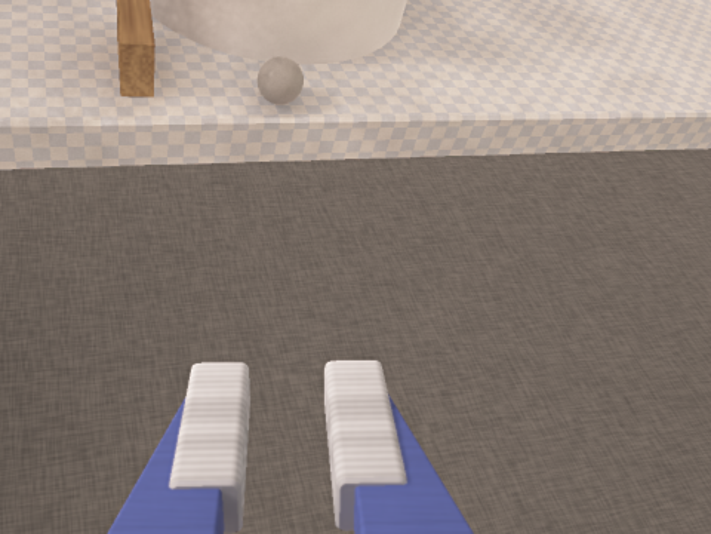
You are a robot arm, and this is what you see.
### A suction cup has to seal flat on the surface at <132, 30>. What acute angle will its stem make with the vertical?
roughly 0°

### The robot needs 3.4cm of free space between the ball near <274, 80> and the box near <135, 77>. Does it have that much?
yes

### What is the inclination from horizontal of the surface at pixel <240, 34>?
roughly 90°

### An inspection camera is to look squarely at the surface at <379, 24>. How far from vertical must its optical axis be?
roughly 90°

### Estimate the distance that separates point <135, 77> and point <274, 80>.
roughly 7.2cm

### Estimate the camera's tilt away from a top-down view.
roughly 46°

